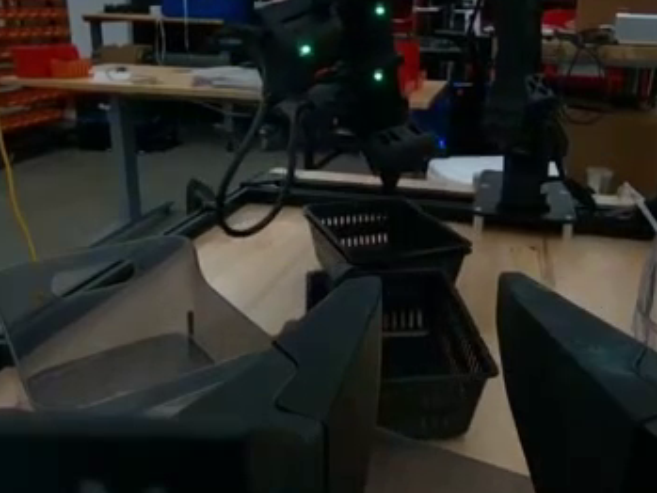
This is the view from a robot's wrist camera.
**Ignoring left-right and up-down, how far ahead of the fingers along the gripper's axis is the black basket at column 447, row 390?
(a) 8.1 inches
(b) 5.1 inches**
a

**Homework: in the wrist camera image, how far above or below the gripper axis is the black basket at column 447, row 390?
(a) up 6.9 inches
(b) down 6.9 inches**
b

